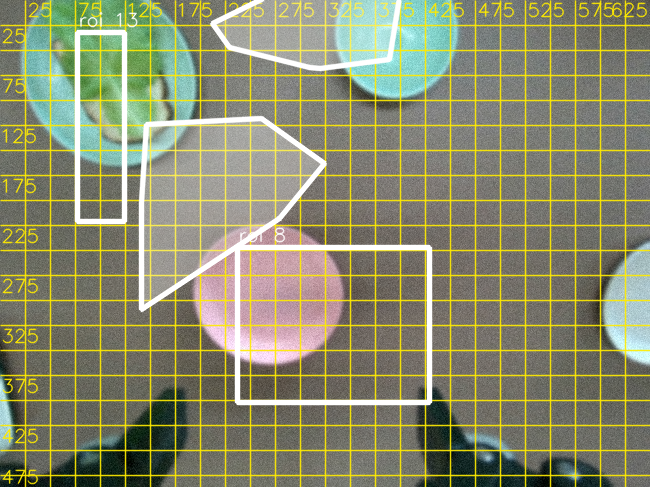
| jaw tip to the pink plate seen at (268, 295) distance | 39.0 centimetres |
